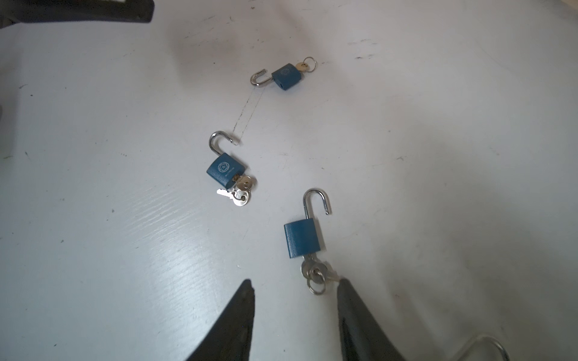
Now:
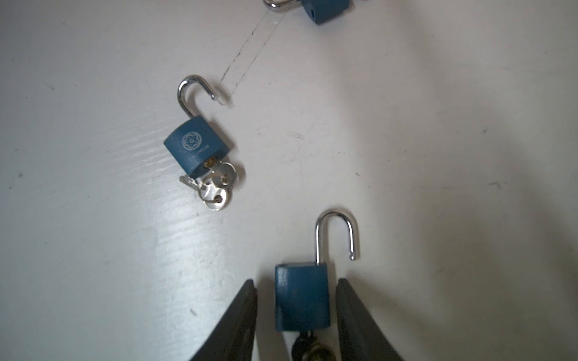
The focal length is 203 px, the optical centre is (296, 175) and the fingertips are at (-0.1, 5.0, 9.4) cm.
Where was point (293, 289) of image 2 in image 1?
[295, 234]
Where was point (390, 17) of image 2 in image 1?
[326, 79]
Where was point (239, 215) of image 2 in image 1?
[257, 204]
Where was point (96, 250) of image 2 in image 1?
[172, 243]
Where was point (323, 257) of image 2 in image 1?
[310, 215]
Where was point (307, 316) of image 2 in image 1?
[306, 246]
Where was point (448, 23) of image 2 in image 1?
[359, 77]
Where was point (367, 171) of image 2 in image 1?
[327, 165]
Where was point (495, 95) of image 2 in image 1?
[391, 111]
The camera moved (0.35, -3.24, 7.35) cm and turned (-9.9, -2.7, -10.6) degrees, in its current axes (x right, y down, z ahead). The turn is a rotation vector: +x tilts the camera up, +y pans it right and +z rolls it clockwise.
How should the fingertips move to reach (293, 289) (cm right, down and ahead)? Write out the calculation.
In image 1: (295, 234)
Lens distortion: small
Without the rotation = (295, 234) rotated by (9.9, 2.7, 10.6) degrees = (297, 197)
Disparity in y = 197 − 289 = -92 px
Pixels from centre = 197 − 175 = 22 px
Depth = (focal length × move down − pixels from centre × move ahead) / disparity = (203 × (-3.24) − 22 × 7.35) / (-92) = (-657.72 − 161.7) / (-92) = -819.42 / (-92) = 8.9 cm
Right of the camera ≈ -0.1 cm
Down from the camera ≈ 4.7 cm
Offset = (right, down, depth) − fingertips = (-0.1, 4.7, 8.9) − (-0.1, 5.0, 9.4) = (0.0, -0.3, -0.5) cm
Between the fingers? yes
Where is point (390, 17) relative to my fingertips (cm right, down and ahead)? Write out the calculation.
In image 1: (326, 79)
Lens distortion: small, but non-square pixels can throw off triangulation
Depth ≈ 13.4 cm
Right of the camera ≈ 6.2 cm
Down from the camera ≈ -9.8 cm
Offset = (right, down, depth) − fingertips = (6.2, -9.8, 13.4) − (-0.1, 5.0, 9.4) = (6.3, -14.8, 4.0) cm
Between the fingers? no
